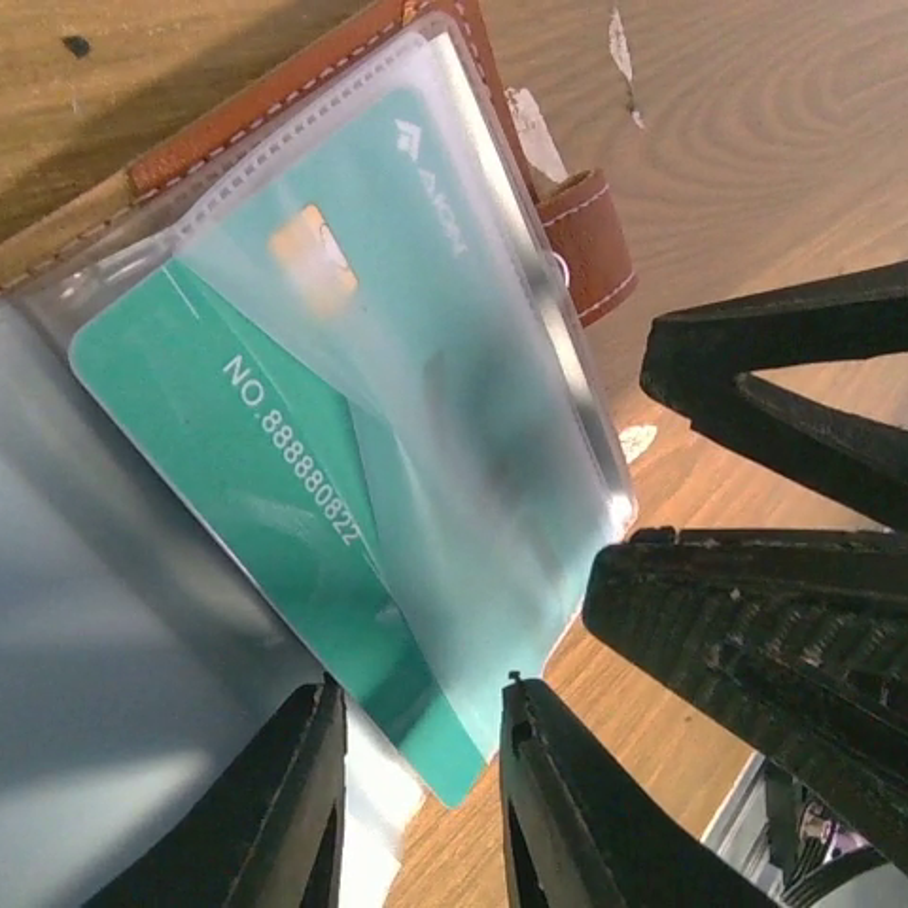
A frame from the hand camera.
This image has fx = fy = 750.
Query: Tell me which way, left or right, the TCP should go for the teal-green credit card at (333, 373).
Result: left
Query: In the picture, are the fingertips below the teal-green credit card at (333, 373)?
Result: yes
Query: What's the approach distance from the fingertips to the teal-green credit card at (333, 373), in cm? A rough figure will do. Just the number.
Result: 1
